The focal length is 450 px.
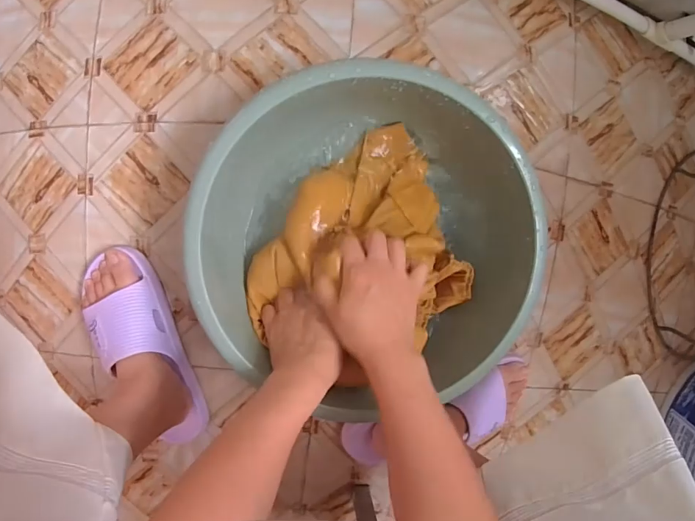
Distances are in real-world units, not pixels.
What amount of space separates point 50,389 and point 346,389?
0.971 ft

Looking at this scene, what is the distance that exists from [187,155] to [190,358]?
0.826ft

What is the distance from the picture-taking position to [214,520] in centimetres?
26.9

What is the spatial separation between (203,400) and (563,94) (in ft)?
2.05

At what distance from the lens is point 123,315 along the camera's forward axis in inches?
18.03

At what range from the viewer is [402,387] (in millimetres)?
367

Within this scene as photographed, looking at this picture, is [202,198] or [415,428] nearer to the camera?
[415,428]

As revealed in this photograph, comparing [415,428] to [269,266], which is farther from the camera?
[269,266]

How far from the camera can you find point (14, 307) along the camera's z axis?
0.49 m

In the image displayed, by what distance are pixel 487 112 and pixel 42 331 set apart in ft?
1.96

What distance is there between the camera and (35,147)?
0.46 meters

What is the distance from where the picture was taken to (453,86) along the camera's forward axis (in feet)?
1.26

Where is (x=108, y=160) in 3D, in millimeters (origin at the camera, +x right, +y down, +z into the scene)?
(-276, -129, 475)

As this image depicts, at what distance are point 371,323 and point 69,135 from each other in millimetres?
417

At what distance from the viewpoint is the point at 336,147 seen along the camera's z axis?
494mm

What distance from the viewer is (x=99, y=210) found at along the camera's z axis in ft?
1.59

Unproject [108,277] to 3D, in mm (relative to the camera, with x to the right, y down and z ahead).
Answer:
(-276, 13, 474)

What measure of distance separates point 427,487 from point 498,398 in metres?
0.27

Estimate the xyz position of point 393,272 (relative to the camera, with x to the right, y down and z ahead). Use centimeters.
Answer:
(4.4, 1.1, 43.0)

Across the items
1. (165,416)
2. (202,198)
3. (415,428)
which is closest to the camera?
(415,428)

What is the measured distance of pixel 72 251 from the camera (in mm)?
488

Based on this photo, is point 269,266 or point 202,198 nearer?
point 202,198

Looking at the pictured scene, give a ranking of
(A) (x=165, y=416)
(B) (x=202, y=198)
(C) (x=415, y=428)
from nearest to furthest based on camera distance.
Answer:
(C) (x=415, y=428)
(B) (x=202, y=198)
(A) (x=165, y=416)
